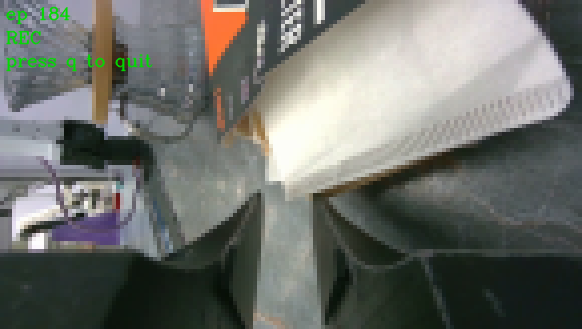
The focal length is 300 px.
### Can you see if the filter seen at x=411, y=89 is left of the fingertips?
No.

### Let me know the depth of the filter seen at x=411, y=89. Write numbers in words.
Eighty-six millimetres.

